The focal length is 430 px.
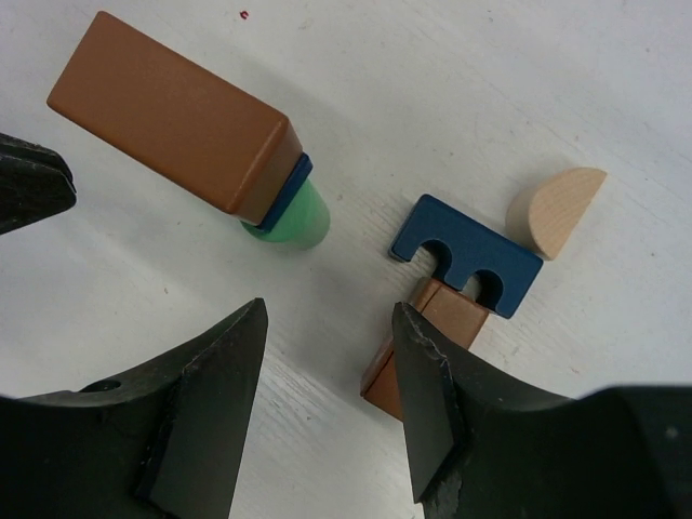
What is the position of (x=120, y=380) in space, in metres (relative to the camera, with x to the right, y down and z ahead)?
(-0.043, 0.022, 0.081)

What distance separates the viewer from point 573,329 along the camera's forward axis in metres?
0.206

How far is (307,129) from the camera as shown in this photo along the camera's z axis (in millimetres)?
213

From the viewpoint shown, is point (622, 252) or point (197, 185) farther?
point (622, 252)

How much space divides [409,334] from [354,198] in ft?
0.367

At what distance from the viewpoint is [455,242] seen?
0.179m

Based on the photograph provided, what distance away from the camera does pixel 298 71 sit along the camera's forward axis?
21.3 cm

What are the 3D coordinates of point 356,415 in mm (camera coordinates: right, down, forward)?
(5, 74, 210)

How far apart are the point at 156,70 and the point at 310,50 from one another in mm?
124

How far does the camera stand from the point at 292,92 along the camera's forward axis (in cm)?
21.3

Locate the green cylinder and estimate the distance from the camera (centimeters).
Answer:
[294,220], 15.1 centimeters

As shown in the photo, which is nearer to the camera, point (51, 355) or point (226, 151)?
point (226, 151)

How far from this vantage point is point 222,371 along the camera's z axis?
0.327 feet

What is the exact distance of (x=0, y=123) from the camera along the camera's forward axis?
8.63 inches

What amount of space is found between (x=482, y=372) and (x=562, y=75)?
0.186 meters

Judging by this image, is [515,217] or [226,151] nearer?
[226,151]

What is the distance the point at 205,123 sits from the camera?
10.8 cm

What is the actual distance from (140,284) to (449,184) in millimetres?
164
